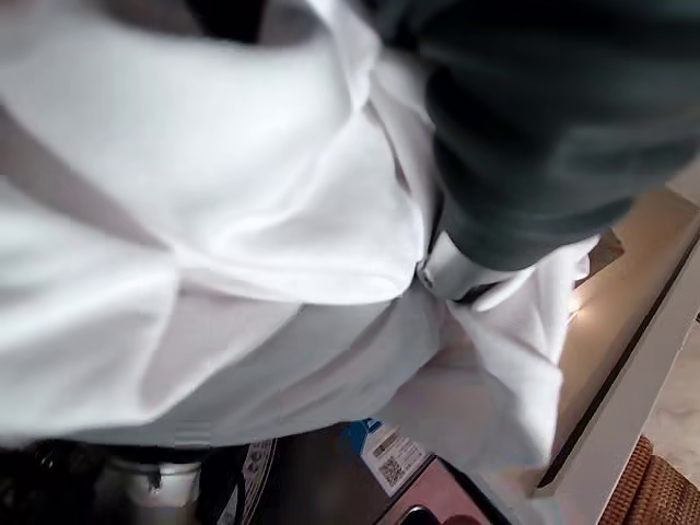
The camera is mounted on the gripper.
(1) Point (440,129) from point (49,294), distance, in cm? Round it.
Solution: 9 cm
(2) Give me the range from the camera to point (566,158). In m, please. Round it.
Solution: 0.06 m
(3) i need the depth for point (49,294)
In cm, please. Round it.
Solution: 7 cm
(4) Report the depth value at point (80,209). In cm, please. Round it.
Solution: 7 cm
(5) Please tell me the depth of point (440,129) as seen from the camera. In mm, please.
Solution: 75 mm
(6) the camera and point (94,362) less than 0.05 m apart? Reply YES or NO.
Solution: NO
